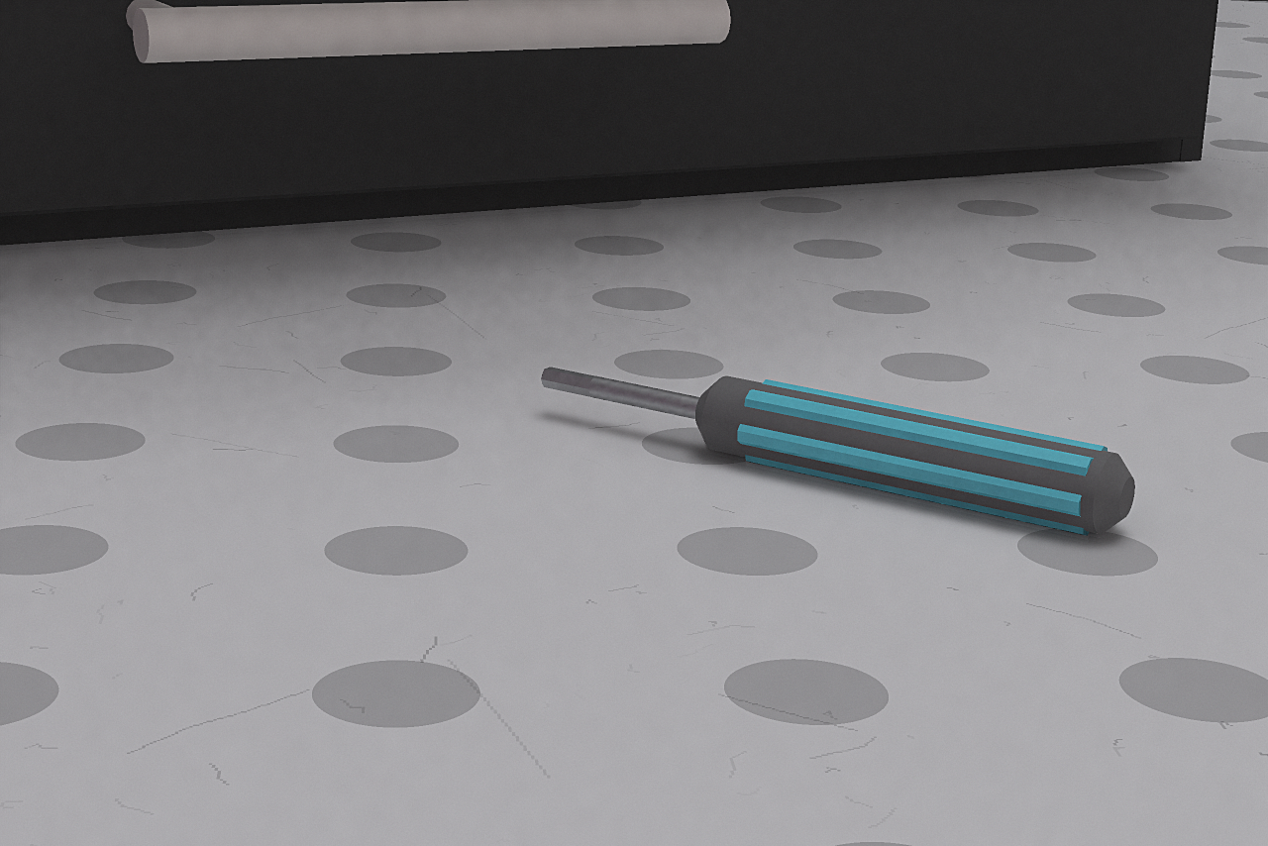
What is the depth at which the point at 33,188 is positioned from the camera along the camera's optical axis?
494mm

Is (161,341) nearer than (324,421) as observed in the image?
No

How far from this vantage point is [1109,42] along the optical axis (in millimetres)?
625

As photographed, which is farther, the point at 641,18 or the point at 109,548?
the point at 641,18

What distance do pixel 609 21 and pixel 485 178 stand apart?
0.182 ft

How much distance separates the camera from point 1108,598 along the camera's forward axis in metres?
0.32

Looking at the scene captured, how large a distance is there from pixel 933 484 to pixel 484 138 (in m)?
0.22

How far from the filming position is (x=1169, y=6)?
63.2cm

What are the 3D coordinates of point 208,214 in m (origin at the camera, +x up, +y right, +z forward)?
(0.048, -0.097, 0.527)

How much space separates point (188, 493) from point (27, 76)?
0.17 meters

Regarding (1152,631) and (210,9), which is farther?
(210,9)

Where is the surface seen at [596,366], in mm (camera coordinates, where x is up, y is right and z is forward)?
(11, -7, 430)

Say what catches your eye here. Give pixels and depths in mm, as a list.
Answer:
- screwdriver (894,449): 358 mm

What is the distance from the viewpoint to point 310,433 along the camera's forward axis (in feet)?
1.26

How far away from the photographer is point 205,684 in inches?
11.15

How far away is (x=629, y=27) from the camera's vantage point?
51.3cm

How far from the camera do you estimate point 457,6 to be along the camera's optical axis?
494 millimetres

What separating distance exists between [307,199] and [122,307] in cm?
8.9
